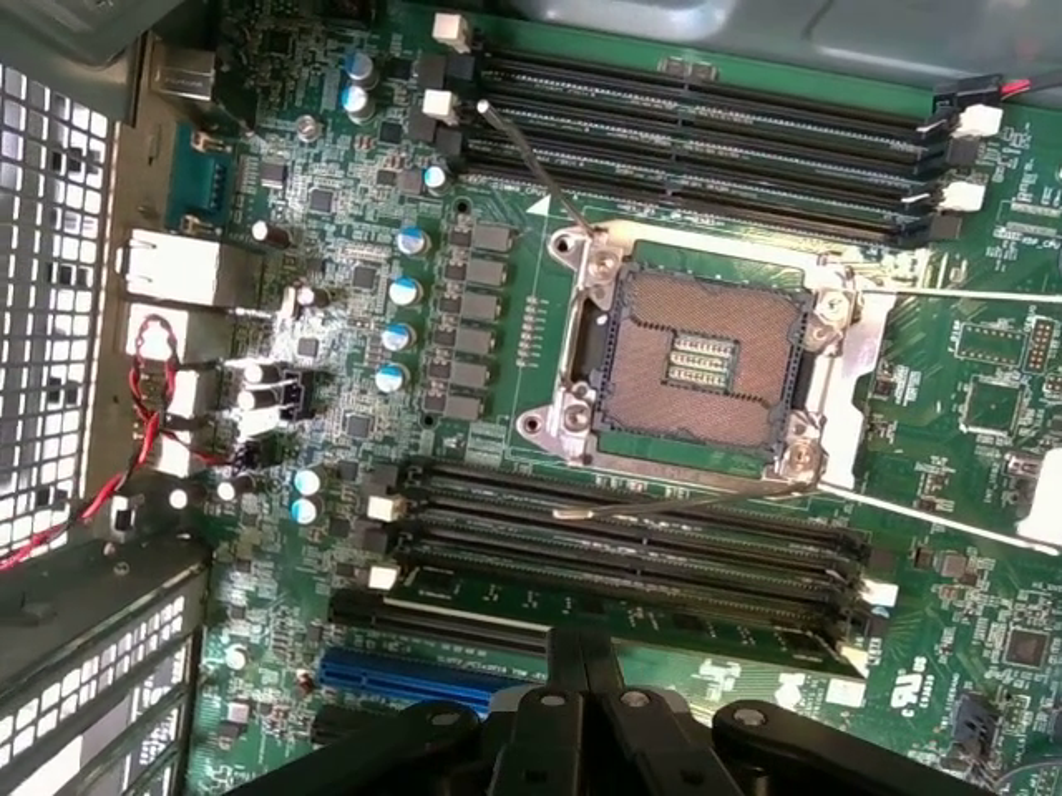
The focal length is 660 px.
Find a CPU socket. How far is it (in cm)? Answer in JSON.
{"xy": [717, 365], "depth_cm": 20.1}
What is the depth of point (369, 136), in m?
0.197
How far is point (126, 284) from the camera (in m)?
0.174
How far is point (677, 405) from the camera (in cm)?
20.1
